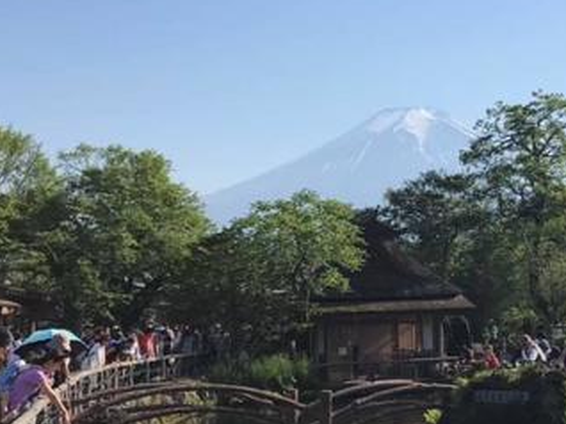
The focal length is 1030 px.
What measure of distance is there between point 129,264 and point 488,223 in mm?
14313

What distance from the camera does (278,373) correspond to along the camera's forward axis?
3099 centimetres

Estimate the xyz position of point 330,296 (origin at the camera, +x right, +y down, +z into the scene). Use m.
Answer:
(1.62, 2.89, 35.36)

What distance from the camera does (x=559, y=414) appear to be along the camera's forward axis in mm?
18695

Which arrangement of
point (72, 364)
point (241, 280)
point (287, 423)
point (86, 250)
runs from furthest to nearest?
point (86, 250), point (241, 280), point (72, 364), point (287, 423)

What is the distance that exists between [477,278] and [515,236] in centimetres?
274

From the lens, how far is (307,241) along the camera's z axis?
33.3 meters

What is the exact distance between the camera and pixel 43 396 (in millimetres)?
11004

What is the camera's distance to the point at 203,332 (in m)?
35.6

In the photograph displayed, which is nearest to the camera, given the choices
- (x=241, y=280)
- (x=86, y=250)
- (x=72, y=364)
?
(x=72, y=364)

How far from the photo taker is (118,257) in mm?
39654

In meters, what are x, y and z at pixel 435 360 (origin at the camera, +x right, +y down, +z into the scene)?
(4.82, 4.72, 32.47)

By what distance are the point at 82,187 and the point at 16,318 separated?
572 centimetres

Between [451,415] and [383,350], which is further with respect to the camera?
[383,350]

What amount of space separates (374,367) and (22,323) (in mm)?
14040

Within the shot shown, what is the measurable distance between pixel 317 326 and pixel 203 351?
13.9 feet

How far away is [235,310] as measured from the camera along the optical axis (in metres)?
34.1

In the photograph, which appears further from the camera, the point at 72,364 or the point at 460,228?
the point at 460,228

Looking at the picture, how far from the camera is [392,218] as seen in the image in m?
49.1

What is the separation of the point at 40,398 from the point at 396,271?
88.8 ft

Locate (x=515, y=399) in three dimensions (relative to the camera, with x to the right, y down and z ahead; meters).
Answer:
(4.57, 3.71, 20.00)

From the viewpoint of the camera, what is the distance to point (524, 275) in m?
39.7
